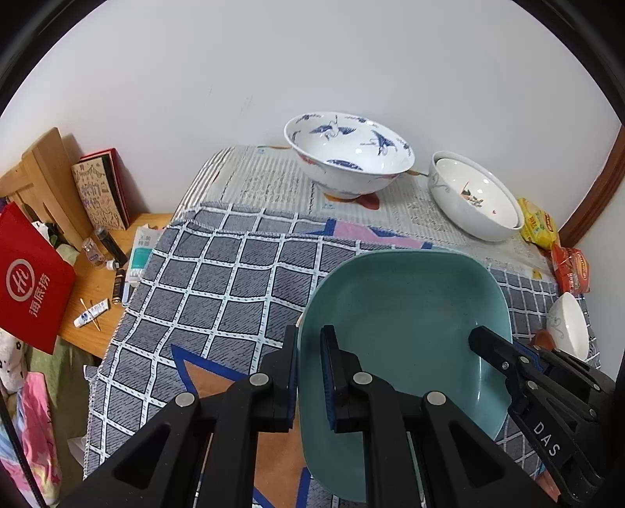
Input: what depth is the point at (483, 148) at
Use inches.
Output: 13.3
Input: Is the point at (237, 348) set back farther from the camera than the point at (418, 329)?
Output: yes
Input: Not the pixel distance, the real one: how far is the point at (418, 329) from the point at (237, 348)? Use inches.
Output: 5.4
Input: Depth check: which is nearer the camera, the point at (415, 369) or the point at (200, 110)?
Output: point at (415, 369)
Input: Could you estimate how far the point at (463, 324) is from the camera? Use inches.
Output: 5.5
